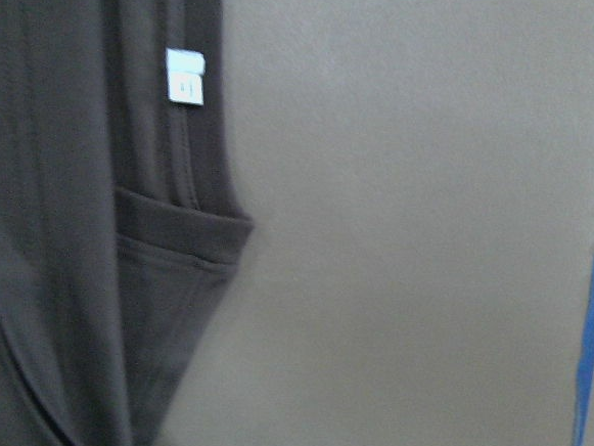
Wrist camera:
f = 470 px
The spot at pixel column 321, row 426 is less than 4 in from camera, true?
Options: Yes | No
No
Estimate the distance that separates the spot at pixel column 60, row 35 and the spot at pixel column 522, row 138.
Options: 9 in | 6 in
9 in
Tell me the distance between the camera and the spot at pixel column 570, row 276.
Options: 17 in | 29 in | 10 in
10 in
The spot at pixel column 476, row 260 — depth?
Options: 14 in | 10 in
10 in
